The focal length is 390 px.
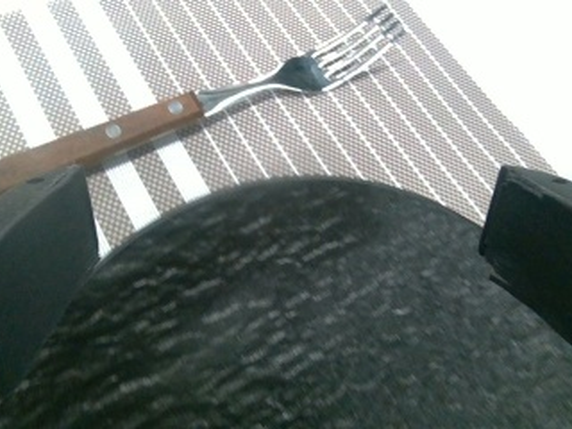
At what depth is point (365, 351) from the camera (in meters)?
0.139

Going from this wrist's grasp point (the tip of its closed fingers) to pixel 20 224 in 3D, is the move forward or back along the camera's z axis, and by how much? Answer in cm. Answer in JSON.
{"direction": "back", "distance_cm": 4.5}

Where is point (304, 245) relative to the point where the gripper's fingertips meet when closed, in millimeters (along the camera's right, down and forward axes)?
(8, 16, 35)

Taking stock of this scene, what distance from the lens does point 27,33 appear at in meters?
0.171

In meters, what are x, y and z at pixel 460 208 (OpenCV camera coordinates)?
(0.079, -0.003, 0.180)

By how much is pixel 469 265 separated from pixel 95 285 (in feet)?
0.433

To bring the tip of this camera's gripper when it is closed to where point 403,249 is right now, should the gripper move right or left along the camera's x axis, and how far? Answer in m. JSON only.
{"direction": "right", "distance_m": 0.045}

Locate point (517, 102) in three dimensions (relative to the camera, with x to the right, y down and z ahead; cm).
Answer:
(11.8, -5.7, 20.3)

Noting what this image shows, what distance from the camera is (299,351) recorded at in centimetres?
13.5

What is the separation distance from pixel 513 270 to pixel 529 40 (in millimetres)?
188

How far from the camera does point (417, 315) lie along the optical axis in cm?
14.4

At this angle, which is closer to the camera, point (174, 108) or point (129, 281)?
point (129, 281)

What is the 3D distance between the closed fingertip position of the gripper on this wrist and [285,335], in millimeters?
54

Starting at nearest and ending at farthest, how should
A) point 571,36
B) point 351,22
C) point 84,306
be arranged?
point 84,306 < point 351,22 < point 571,36

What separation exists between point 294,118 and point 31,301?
0.450 feet

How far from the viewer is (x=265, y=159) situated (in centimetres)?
17.0

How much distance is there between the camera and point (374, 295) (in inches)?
5.67

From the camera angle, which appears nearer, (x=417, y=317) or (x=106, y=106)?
(x=417, y=317)

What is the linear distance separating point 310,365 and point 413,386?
0.037 m

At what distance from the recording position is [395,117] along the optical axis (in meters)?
0.190

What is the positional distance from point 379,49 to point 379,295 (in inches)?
5.06

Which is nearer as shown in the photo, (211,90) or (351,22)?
(211,90)

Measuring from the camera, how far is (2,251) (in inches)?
2.31

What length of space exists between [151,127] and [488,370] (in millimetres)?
156

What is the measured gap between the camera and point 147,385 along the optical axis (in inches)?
4.70

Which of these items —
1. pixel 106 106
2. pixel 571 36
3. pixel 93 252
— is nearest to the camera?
pixel 93 252

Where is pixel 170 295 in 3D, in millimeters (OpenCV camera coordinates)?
(-39, 27, 128)
